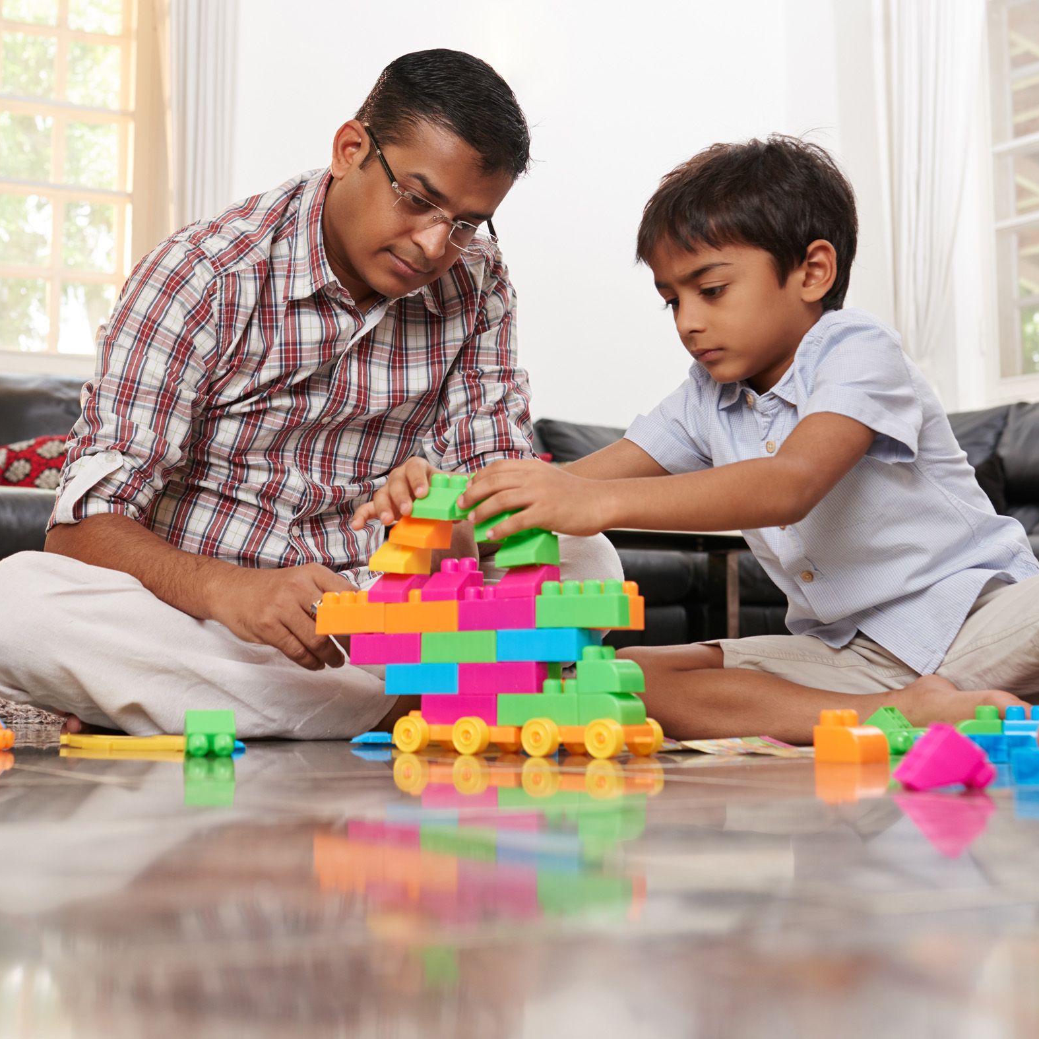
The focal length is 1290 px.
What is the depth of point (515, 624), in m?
1.219
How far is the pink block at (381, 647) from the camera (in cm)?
126.8
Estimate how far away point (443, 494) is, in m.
1.265
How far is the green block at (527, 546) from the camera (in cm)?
126.9
